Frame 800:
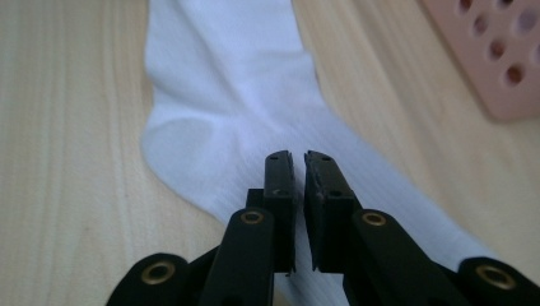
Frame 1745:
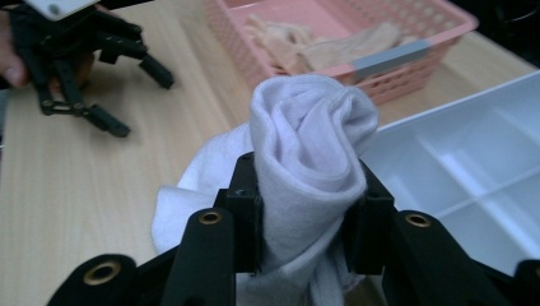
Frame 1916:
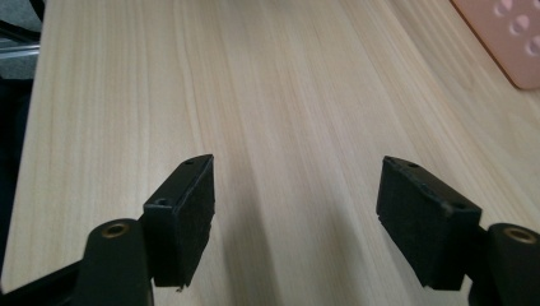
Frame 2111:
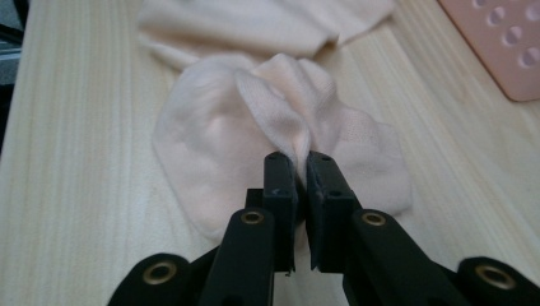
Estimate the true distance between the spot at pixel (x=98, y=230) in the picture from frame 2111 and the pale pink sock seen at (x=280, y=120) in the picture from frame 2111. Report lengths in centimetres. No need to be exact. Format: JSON {"estimate_cm": 9}
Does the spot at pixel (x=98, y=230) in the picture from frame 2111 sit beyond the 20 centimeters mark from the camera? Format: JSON {"estimate": false}
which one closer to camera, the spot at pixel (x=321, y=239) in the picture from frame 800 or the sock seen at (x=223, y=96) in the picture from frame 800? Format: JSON {"estimate": "spot at pixel (x=321, y=239) in the picture from frame 800"}
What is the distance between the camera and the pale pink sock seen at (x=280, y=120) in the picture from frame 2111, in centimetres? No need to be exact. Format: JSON {"estimate_cm": 11}
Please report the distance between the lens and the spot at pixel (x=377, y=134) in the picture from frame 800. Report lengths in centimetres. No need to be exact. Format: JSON {"estimate_cm": 13}
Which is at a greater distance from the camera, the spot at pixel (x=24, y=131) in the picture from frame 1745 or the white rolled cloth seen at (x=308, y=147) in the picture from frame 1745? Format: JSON {"estimate": "spot at pixel (x=24, y=131) in the picture from frame 1745"}
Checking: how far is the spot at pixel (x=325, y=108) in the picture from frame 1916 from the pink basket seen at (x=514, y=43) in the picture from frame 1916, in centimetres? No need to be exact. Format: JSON {"estimate_cm": 11}
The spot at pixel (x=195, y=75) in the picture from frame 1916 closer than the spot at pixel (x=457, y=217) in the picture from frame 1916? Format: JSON {"estimate": false}
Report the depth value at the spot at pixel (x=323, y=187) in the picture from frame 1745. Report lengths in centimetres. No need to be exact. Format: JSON {"estimate_cm": 7}
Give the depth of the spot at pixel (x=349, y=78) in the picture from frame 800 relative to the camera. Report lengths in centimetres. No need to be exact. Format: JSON {"estimate_cm": 15}
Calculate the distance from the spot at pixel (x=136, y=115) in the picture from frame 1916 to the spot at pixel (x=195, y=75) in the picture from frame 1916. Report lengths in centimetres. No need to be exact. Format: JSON {"estimate_cm": 4}
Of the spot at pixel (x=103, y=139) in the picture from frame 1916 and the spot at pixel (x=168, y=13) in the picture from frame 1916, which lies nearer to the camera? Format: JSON {"estimate": "spot at pixel (x=103, y=139) in the picture from frame 1916"}
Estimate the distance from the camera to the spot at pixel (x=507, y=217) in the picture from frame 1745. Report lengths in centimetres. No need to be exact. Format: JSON {"estimate_cm": 23}
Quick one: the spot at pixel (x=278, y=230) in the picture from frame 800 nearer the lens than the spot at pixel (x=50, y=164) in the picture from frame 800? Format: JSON {"estimate": true}
